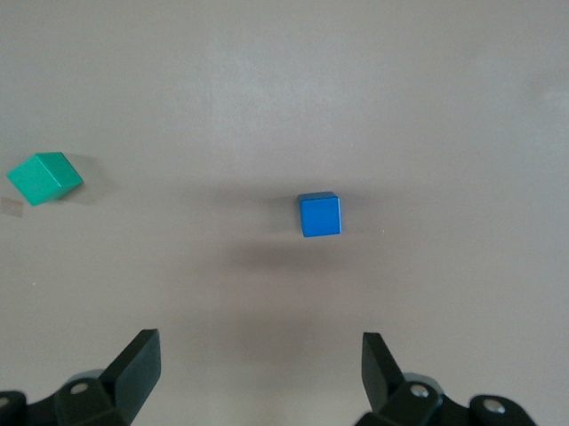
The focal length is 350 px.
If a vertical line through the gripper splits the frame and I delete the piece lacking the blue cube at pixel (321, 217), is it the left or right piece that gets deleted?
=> left
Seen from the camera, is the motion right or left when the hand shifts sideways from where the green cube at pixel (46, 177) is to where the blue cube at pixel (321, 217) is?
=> right
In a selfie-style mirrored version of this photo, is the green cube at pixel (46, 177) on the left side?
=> no
